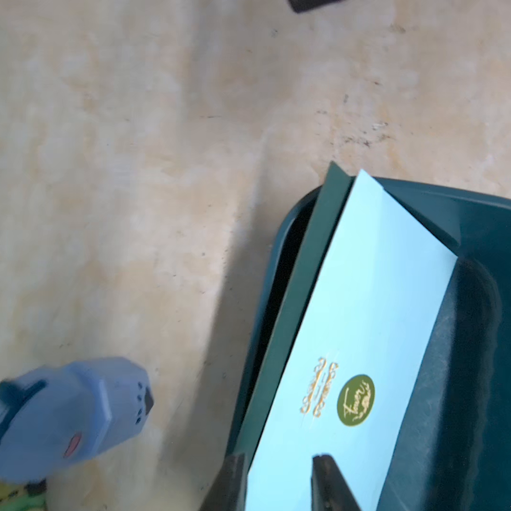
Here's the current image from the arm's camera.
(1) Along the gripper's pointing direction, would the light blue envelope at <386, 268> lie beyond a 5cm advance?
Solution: yes
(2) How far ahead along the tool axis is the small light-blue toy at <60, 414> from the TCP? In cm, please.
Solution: ~6.8cm
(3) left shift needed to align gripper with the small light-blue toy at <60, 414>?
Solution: yes
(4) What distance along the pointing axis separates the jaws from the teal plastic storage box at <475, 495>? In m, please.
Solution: ~0.066m
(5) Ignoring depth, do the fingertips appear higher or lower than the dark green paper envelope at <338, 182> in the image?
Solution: lower
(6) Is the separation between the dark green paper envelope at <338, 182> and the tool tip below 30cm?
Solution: yes
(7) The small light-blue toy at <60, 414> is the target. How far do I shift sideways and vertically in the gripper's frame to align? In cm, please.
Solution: 12.4cm left, 5.1cm down
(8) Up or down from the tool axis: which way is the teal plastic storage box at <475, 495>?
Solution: down
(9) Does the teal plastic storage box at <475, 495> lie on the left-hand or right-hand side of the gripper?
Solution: right
